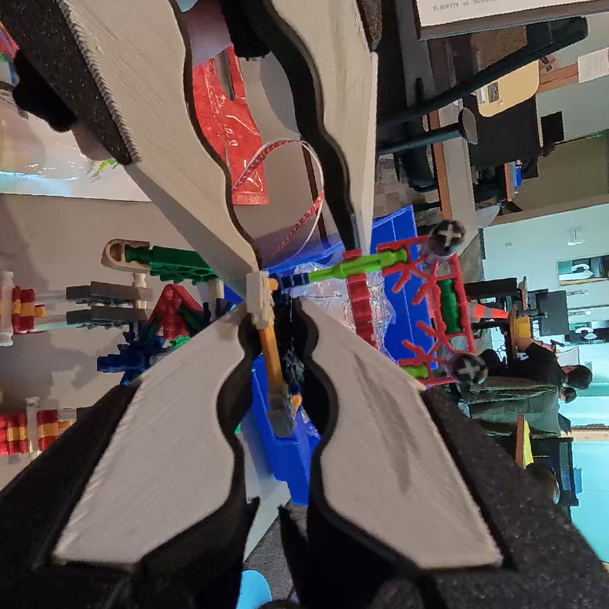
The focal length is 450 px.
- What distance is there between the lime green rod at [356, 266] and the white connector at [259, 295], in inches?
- About 1.6 in, straight-line.
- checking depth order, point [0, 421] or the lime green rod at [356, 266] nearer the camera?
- the lime green rod at [356, 266]
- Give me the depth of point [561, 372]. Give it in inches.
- Somewhere near 137.2 in.
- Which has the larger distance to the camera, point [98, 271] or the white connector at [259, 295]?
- Point [98, 271] is further.
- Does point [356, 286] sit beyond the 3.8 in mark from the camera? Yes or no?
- Yes
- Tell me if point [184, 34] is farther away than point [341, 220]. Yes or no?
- No
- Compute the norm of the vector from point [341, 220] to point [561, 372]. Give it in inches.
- Roughly 153.5 in.
